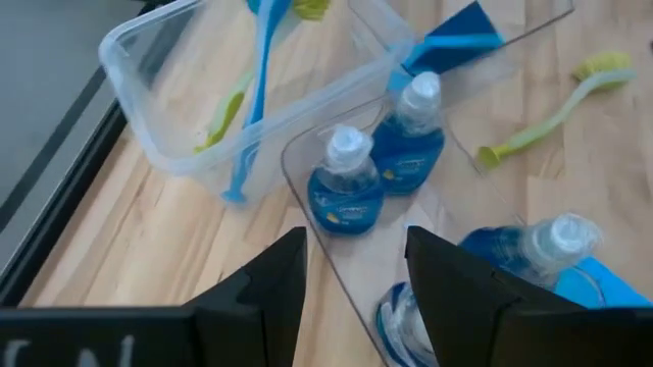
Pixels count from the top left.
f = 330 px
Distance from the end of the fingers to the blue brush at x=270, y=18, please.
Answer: approx. 30.0cm
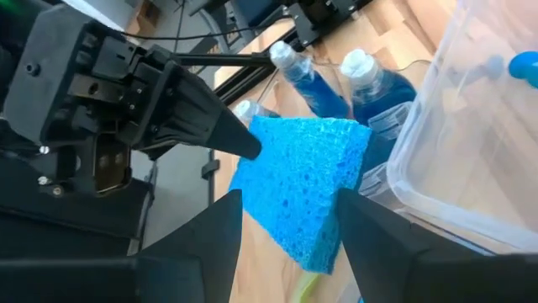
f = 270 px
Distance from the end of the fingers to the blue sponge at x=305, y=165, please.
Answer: approx. 4.0cm
